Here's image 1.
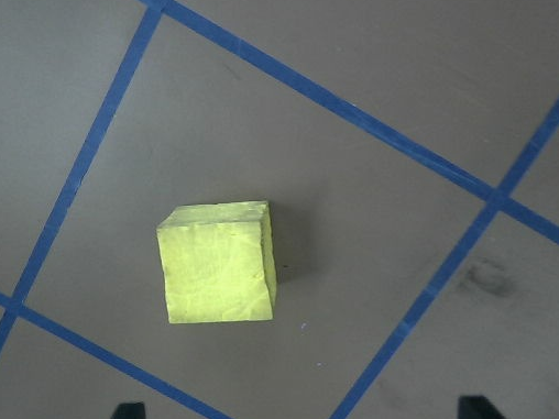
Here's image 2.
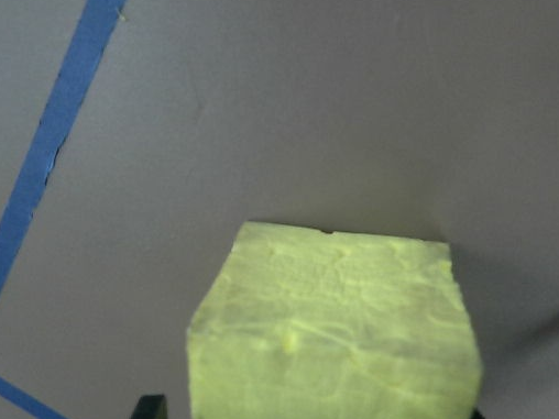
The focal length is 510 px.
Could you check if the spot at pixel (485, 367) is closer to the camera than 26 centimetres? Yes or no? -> yes
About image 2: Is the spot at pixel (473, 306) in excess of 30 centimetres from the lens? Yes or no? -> no
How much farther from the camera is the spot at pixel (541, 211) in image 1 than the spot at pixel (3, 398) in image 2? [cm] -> 11.6 centimetres
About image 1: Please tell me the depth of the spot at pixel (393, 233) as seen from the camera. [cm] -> 33.7 centimetres
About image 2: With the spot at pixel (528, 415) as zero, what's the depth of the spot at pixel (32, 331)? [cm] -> 2.7 centimetres
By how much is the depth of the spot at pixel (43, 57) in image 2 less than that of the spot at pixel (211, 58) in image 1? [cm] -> 16.6 centimetres
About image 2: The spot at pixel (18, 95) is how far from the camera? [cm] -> 15.8 centimetres
